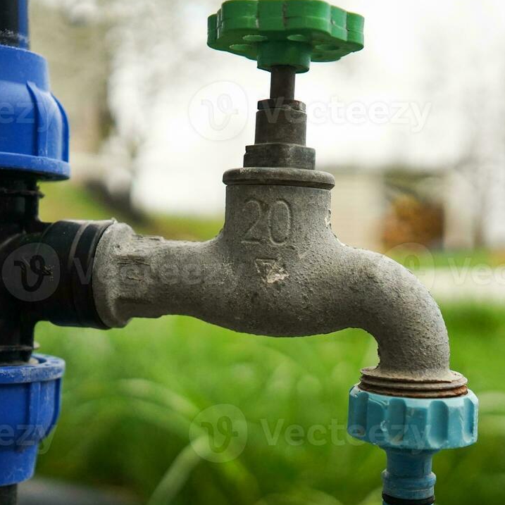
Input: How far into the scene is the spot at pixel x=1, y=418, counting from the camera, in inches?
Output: 11.7 in
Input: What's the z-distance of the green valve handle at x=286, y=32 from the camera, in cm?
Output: 28.4 cm
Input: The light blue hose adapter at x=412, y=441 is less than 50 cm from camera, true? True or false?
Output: True
